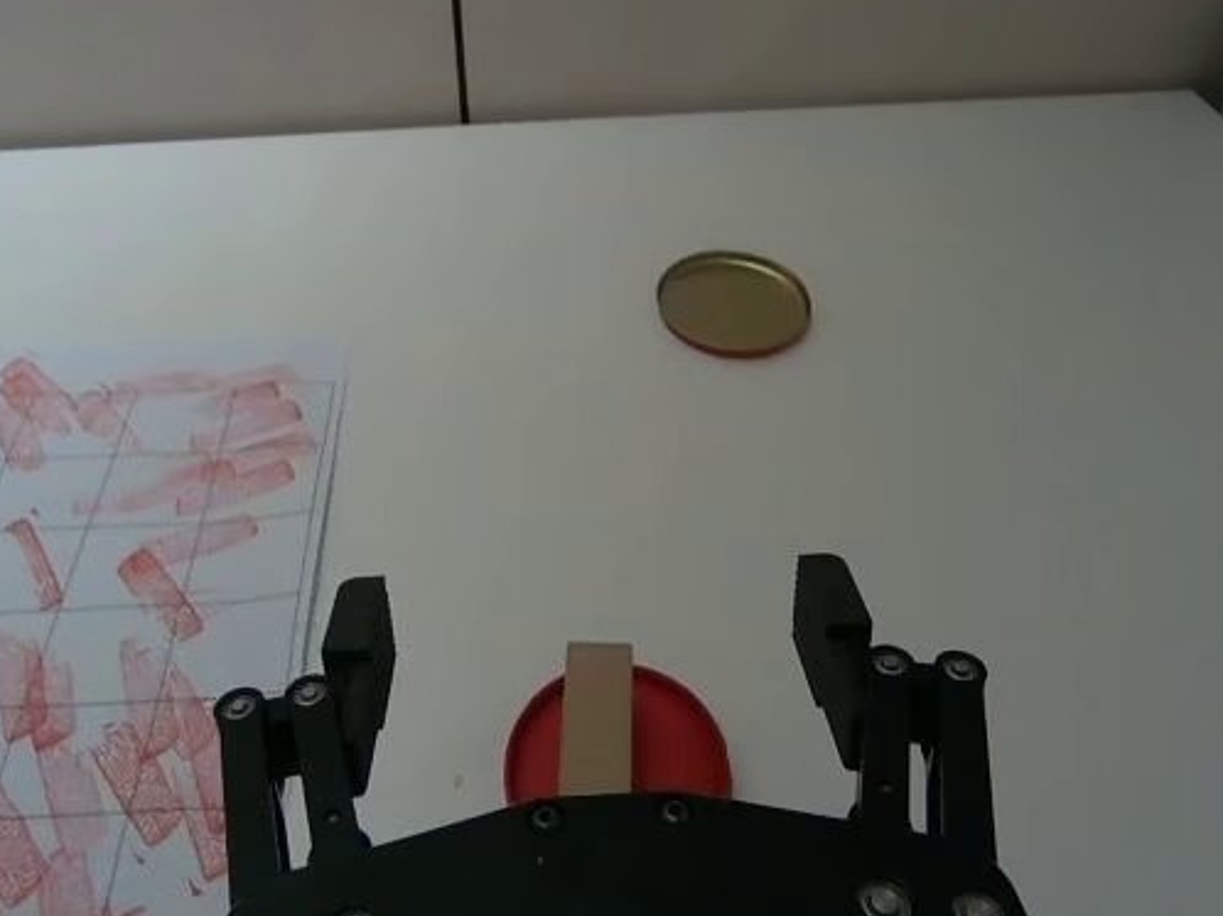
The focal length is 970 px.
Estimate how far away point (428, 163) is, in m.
0.499
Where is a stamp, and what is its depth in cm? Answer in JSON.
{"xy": [595, 706], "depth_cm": 25.1}
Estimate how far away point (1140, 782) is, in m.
0.274
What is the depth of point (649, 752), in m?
0.278
